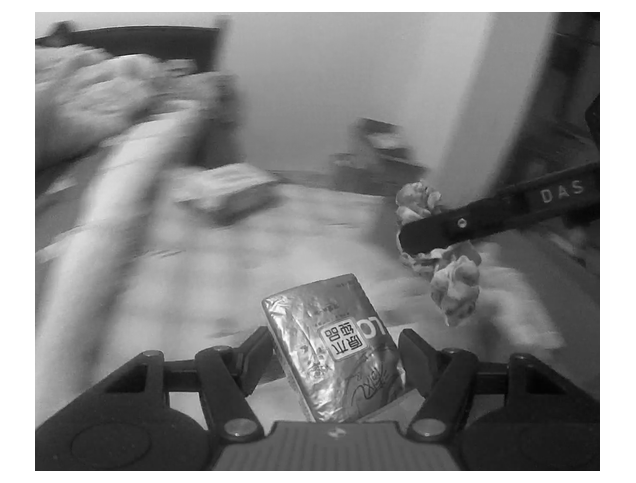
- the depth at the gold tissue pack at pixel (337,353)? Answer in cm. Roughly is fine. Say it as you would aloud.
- Thirteen centimetres.
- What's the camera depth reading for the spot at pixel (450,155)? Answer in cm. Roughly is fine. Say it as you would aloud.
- One hundred sixty-five centimetres.
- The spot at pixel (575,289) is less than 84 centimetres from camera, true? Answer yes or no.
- Yes.
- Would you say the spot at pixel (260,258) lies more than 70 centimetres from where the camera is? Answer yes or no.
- No.
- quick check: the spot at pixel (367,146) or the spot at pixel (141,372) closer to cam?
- The spot at pixel (141,372).
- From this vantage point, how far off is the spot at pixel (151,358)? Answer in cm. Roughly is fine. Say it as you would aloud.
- Nine centimetres.
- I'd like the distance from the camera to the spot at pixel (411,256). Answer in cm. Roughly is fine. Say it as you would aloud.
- Nineteen centimetres.
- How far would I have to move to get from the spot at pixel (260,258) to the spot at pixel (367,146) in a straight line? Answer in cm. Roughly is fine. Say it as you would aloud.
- One hundred sixty-one centimetres.
